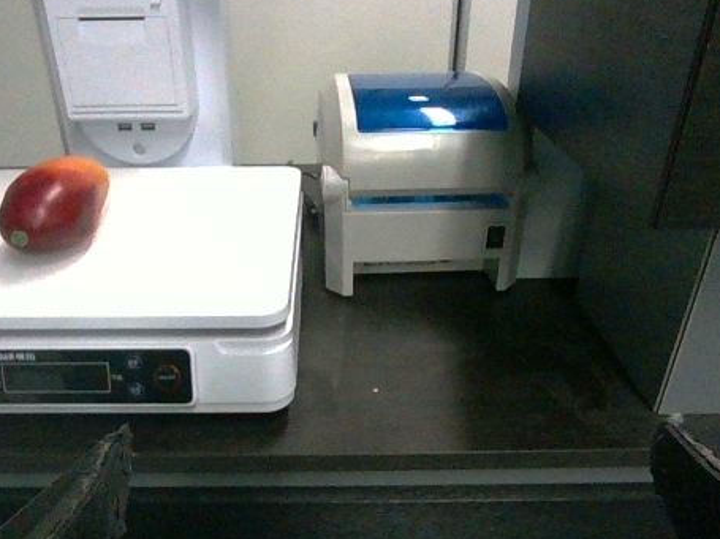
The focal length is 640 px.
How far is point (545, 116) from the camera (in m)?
0.469
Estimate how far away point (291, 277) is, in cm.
42.6
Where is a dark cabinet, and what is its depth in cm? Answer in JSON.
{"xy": [662, 103], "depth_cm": 29.3}
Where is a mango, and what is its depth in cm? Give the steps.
Position in the image: (53, 204)
Edge pixels: (0, 203), (105, 203)
Size in pixels = 105 - 0 = 105 px
Real size: about 6.8 cm
Distance = focal length * real size / size in pixels = 640 * 6.8 / 105 = 41.4 cm
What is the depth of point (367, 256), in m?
0.553
